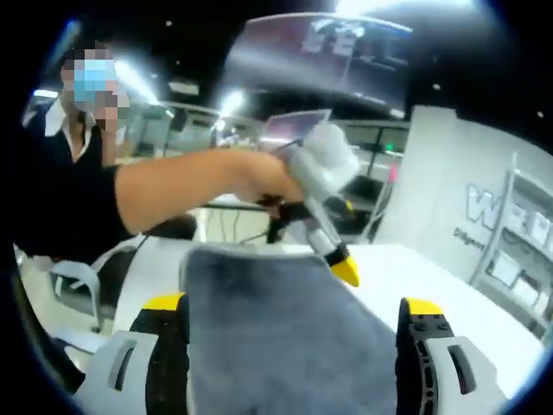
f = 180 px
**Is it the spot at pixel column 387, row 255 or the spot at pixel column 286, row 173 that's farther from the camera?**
I think the spot at pixel column 387, row 255.

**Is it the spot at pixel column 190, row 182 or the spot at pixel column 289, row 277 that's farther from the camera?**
I think the spot at pixel column 289, row 277.

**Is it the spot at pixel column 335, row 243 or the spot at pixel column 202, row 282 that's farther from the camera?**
I think the spot at pixel column 202, row 282.

